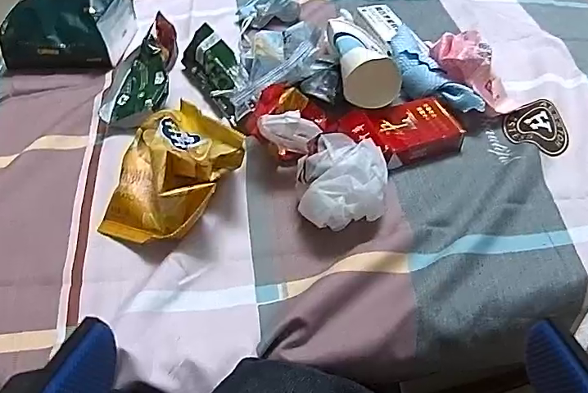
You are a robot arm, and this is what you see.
The width of the white plastic bag at (346, 176) is 65 millimeters.
The white plastic bag at (346, 176) has a depth from the camera of 365 millimeters.
